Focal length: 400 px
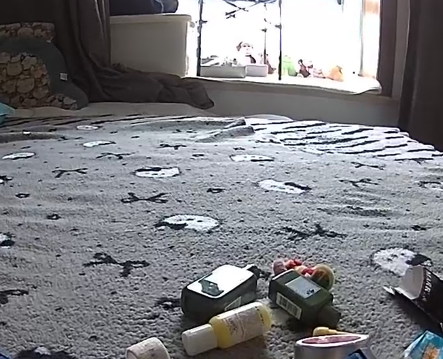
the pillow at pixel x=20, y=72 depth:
63 inches
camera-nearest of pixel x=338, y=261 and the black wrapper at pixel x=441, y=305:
the black wrapper at pixel x=441, y=305
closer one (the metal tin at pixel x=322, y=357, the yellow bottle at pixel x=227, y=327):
the metal tin
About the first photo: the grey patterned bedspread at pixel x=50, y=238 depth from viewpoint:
21 inches
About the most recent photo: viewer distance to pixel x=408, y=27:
67 inches
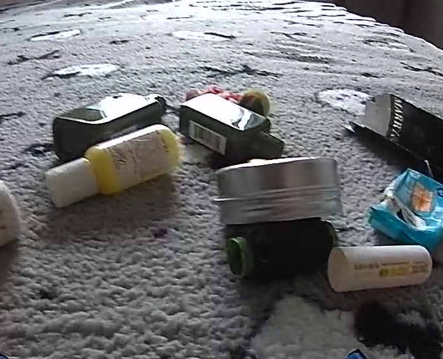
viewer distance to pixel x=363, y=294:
7 inches
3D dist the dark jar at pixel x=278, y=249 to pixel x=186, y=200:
3 inches
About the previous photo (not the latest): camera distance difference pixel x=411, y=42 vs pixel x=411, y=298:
51 inches
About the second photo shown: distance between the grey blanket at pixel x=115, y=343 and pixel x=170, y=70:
14 inches
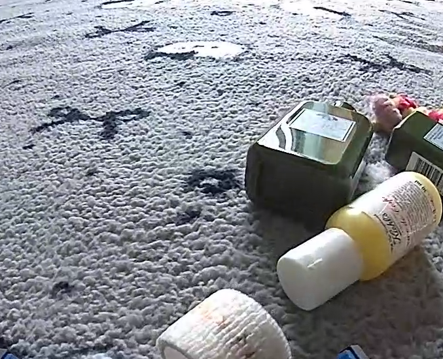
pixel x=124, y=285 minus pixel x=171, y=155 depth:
-3 inches
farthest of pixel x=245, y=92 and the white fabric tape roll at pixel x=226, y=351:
pixel x=245, y=92
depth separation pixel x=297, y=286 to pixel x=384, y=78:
8 inches
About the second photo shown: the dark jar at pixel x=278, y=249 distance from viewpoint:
7 inches
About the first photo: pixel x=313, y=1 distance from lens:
95 inches
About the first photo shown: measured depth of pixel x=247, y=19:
92 inches
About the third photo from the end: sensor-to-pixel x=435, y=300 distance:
15 inches
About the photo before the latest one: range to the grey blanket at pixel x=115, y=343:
6 inches
